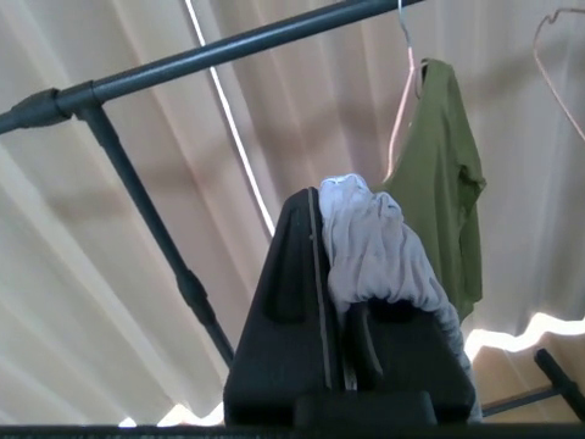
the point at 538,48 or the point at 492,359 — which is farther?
the point at 492,359

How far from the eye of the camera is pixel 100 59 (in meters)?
0.568

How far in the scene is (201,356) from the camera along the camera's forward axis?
0.968 metres

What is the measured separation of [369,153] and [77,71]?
47.5 centimetres

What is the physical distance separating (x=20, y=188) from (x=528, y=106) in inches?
34.57

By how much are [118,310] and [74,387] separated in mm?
317

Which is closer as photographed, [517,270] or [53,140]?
[53,140]

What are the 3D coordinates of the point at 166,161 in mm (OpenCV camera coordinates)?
(-213, -98, 670)

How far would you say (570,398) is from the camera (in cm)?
99.2

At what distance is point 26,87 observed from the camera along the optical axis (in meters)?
0.567

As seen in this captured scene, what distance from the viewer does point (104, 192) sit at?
0.674 meters

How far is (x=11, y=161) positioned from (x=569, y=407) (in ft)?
4.375

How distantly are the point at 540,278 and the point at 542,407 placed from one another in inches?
14.06

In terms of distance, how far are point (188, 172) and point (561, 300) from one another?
94.3 centimetres

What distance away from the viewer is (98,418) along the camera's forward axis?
43.20 inches

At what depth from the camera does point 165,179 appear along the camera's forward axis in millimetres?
692

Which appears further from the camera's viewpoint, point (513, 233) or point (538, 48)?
point (513, 233)

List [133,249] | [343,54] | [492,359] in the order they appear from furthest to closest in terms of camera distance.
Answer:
[492,359]
[133,249]
[343,54]

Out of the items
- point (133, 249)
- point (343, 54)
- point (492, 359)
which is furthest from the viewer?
point (492, 359)

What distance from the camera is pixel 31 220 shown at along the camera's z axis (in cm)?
70.1

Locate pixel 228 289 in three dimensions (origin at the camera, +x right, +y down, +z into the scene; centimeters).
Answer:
(-14.0, 15.2, 86.6)

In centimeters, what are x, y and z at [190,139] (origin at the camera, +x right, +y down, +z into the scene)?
(-16.4, -12.9, 64.0)

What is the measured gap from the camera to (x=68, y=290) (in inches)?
31.69
